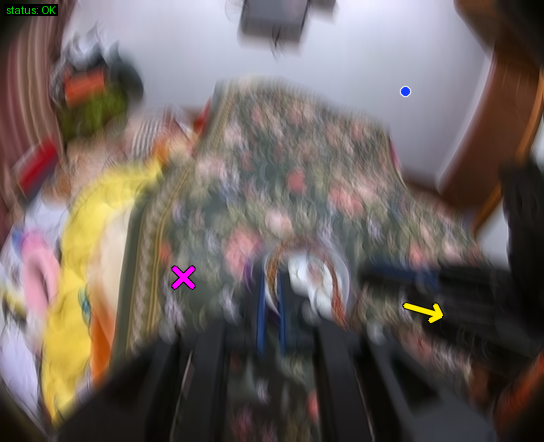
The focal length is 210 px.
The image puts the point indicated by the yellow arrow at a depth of 0.069m.
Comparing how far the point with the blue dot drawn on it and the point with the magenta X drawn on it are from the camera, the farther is the point with the blue dot drawn on it.
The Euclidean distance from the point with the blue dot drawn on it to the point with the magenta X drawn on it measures 1.881m.
